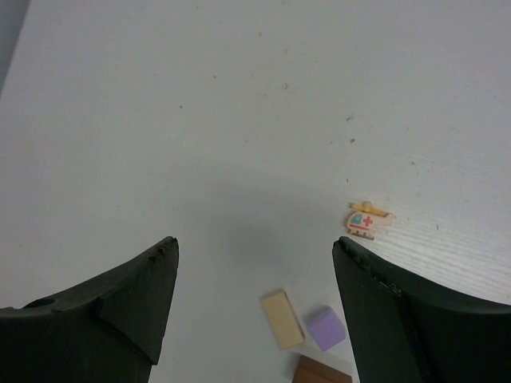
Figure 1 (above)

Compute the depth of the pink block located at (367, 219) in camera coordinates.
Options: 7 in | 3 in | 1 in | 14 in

14 in

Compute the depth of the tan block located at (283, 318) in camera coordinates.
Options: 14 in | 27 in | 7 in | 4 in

14 in

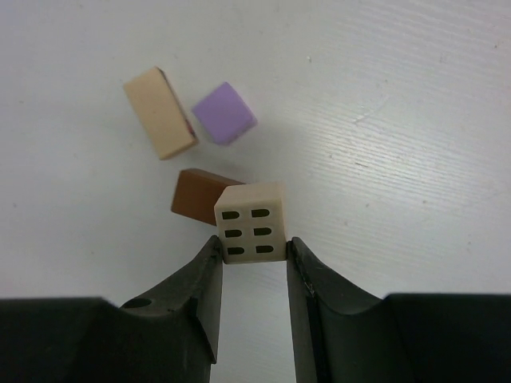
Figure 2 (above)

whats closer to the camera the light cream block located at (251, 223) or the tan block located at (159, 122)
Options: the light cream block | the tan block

the light cream block

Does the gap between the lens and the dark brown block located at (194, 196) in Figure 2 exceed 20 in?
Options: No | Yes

No

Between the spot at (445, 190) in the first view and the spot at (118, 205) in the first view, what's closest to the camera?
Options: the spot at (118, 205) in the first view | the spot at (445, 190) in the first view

the spot at (445, 190) in the first view

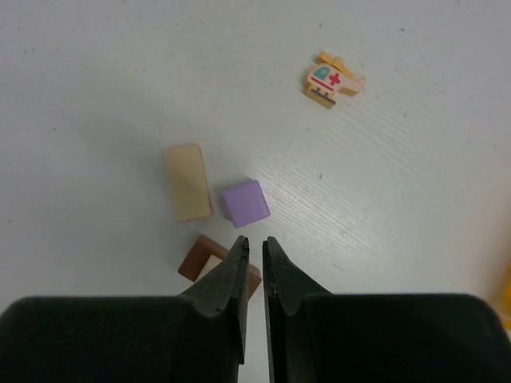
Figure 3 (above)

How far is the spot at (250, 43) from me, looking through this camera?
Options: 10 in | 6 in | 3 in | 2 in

10 in

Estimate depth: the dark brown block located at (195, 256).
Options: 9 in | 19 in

9 in

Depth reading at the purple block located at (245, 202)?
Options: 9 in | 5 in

9 in

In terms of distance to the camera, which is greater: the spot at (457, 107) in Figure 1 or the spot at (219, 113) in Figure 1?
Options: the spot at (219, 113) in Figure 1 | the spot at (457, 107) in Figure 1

the spot at (219, 113) in Figure 1

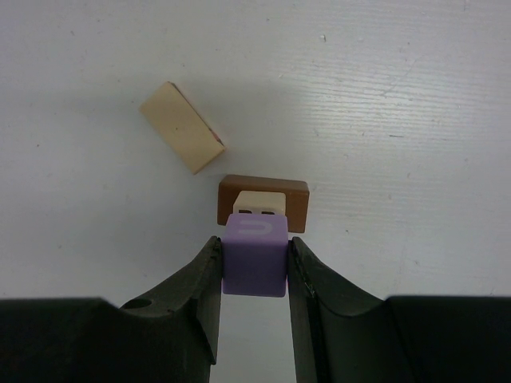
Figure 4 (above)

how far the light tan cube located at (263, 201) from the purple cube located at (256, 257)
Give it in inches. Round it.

2 in.

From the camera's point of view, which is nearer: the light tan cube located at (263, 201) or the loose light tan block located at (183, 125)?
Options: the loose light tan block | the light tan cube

the light tan cube

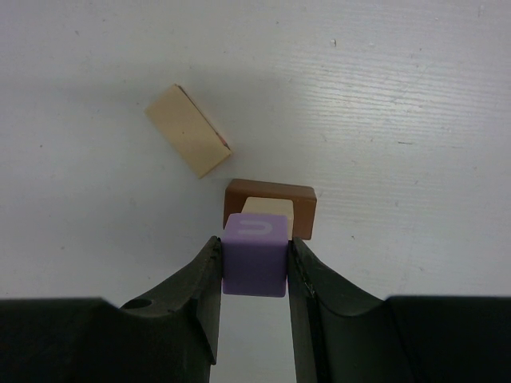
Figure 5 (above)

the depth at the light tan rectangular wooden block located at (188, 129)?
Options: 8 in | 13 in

8 in

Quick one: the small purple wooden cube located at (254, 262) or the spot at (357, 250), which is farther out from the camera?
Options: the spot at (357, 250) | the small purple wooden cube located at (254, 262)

the spot at (357, 250)

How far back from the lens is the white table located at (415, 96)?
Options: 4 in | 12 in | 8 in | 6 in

8 in

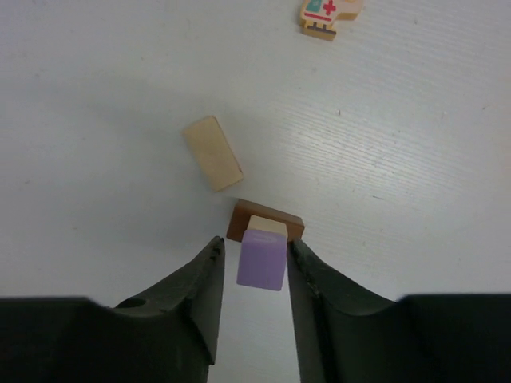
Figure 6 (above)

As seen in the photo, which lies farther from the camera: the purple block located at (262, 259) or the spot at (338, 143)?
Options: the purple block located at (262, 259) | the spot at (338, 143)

the spot at (338, 143)

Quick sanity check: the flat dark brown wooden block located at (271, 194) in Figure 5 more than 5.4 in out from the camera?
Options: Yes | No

Yes

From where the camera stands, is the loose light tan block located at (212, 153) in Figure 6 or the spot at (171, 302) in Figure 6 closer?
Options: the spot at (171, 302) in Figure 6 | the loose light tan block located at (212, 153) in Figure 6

the spot at (171, 302) in Figure 6

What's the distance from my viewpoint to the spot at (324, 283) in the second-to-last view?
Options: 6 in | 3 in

3 in

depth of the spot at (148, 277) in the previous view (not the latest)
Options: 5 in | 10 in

10 in

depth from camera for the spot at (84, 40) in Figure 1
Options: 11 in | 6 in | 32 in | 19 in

19 in

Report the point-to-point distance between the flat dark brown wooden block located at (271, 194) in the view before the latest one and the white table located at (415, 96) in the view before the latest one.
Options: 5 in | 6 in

5 in

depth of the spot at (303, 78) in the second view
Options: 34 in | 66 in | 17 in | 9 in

9 in

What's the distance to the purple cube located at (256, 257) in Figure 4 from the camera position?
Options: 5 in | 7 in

5 in

